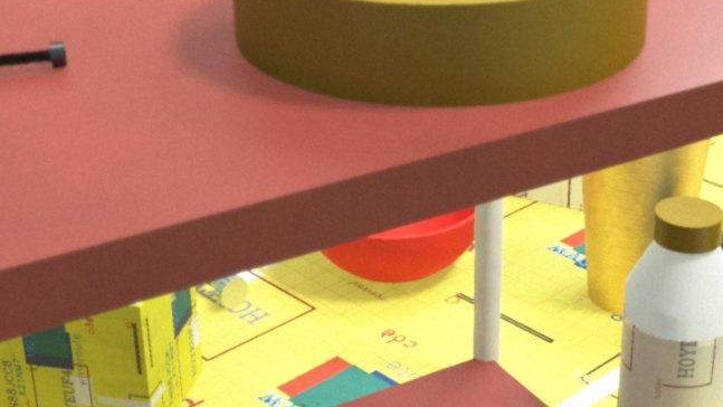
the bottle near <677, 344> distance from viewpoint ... 60.2 centimetres.
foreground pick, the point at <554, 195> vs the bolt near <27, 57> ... The bolt near <27, 57>.
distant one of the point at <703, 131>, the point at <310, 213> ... The point at <703, 131>.
